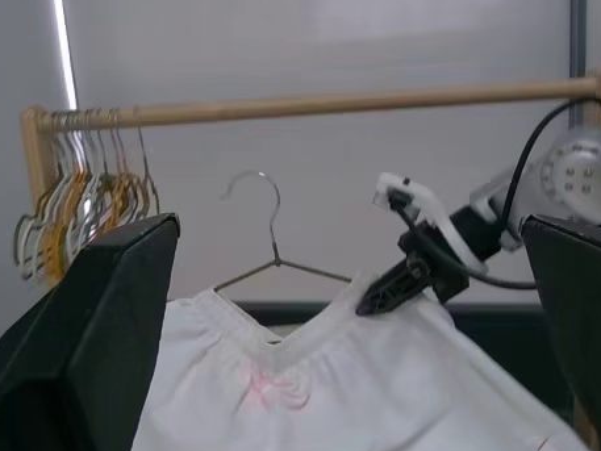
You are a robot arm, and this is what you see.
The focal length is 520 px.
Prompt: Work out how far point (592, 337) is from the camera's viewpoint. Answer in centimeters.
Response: around 8 cm

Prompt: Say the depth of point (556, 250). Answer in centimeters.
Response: around 9 cm

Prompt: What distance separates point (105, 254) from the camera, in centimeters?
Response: around 8 cm

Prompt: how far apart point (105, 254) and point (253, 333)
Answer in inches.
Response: around 16 in

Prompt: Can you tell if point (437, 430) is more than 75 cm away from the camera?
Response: no

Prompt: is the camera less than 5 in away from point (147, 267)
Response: yes

